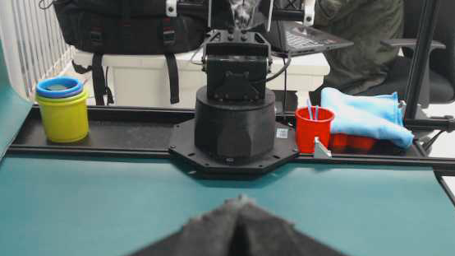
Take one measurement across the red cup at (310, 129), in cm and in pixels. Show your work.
Real size ≈ 5.5 cm
Endpoints: (296, 129), (330, 129)
Size in the image = 330 − 296 = 34 px
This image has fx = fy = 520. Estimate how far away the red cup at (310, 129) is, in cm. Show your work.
Depth = focal length × real size / size in the image = 520 × 5.5 / 34 = 84.1 cm
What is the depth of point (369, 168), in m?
0.811
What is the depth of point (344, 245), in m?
0.639
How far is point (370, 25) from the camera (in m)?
1.982
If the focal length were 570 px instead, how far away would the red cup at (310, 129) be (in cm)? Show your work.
Depth = focal length × real size / size in the image = 570 × 5.5 / 34 = 92.2 cm
